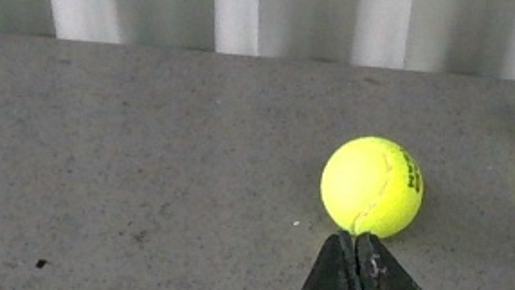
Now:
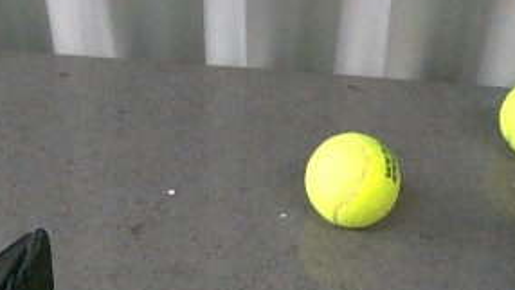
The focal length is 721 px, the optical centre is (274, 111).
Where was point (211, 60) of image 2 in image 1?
[221, 47]
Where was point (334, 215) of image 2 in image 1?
[351, 226]
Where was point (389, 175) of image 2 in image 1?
[412, 185]
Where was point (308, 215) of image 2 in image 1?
[323, 223]
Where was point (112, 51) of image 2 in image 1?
[117, 36]
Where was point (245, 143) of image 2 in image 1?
[257, 141]
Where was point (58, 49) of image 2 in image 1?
[60, 33]
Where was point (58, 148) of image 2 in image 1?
[59, 144]
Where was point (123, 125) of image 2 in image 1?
[127, 119]
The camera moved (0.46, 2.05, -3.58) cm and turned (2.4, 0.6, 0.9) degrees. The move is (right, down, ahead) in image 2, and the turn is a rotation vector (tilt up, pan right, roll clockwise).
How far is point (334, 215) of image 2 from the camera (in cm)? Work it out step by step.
Same point in image 1: (351, 226)
Lens distortion: small
Corrected for the turn = (351, 226) rotated by (-2.4, -0.6, -0.9) degrees = (346, 256)
Parallax in y = 256 - 215 = 41 px
Pixels from centre = 256 - 111 = 145 px
Depth = (focal length * move down - pixels from centre * move ahead) / parallax = (721 * 2.05 - 145 * (-3.58)) / 41 = (1478.05 - (-519.1)) / 41 = 1997.15 / 41 = 48.7 cm
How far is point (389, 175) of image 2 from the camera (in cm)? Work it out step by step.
Same point in image 1: (412, 185)
Lens distortion: small
Corrected for the turn = (412, 185) rotated by (-2.4, -0.6, -0.9) degrees = (406, 213)
Parallax in y = 213 - 175 = 38 px
Pixels from centre = 213 - 111 = 102 px
Depth = (focal length * move down - pixels from centre * move ahead) / parallax = (721 * 2.05 - 102 * (-3.58)) / 38 = (1478.05 - (-365.16)) / 38 = 1843.21 / 38 = 48.5 cm
